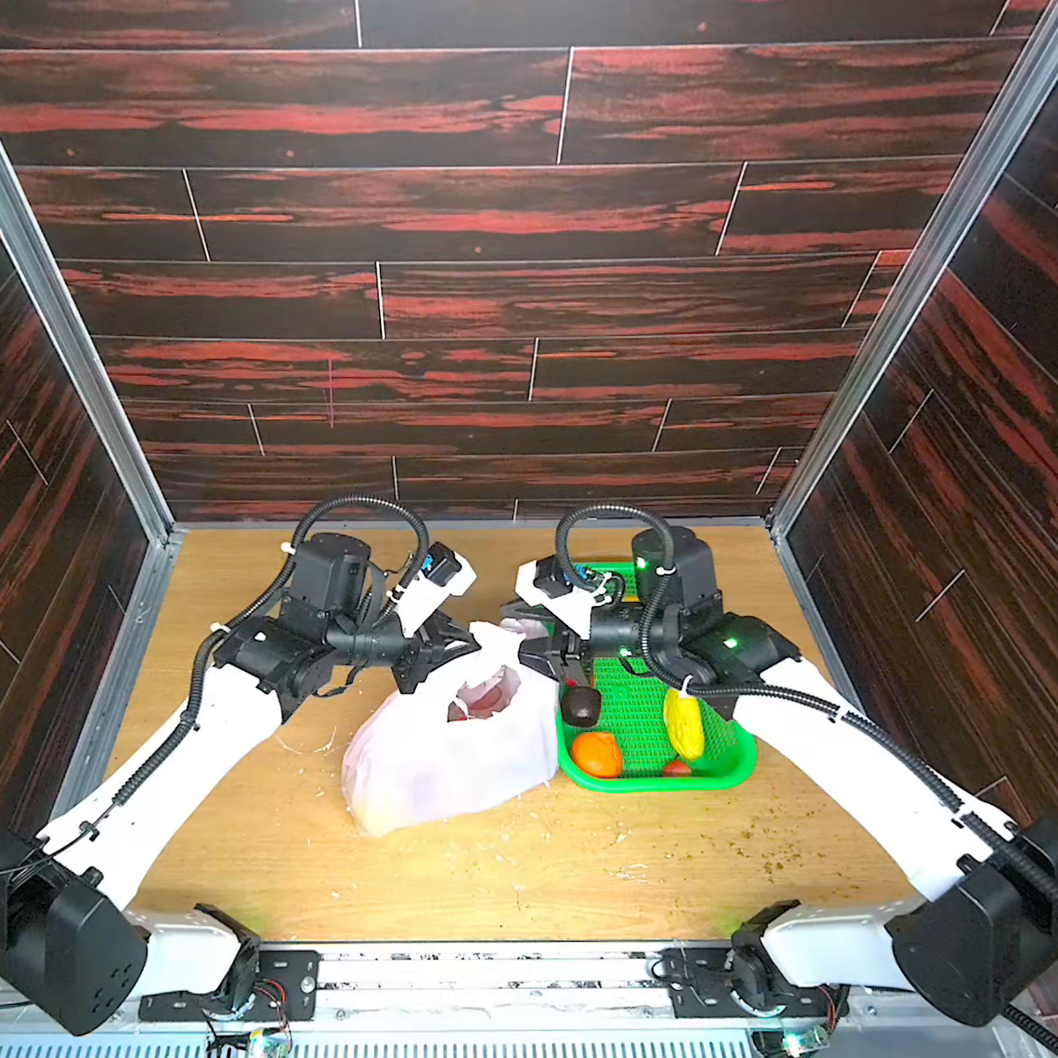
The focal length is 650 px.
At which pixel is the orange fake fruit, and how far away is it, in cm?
(598, 754), 86.7 cm
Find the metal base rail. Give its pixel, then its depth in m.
(388, 1000), 0.760 m
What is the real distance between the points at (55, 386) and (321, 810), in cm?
71.4
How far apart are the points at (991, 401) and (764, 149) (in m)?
0.403
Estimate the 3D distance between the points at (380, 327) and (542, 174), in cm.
28.6
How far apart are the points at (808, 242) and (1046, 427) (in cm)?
35.9
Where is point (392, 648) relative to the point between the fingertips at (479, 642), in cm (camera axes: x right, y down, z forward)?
-9.0, 0.0, -7.5
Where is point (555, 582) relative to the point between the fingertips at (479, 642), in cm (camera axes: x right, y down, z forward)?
6.0, -6.5, -12.9
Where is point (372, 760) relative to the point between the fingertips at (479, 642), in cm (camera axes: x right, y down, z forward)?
-12.0, 13.7, 2.5
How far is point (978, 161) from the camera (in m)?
0.764
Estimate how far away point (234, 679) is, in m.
0.519
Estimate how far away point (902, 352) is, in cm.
93.1
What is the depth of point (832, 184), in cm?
79.6
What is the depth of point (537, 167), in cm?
77.3
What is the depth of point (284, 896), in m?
0.825
